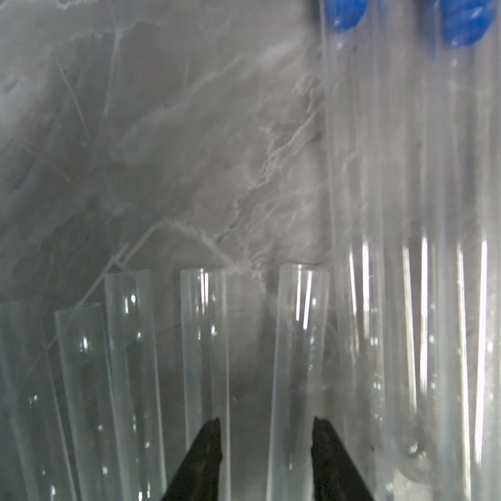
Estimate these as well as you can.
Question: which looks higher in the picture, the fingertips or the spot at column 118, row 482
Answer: The fingertips.

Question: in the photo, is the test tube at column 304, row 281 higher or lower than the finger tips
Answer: Higher.

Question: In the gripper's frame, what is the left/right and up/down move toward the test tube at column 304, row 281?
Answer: 9 mm to the right; 31 mm up.

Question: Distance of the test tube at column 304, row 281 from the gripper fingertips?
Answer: 44 mm.

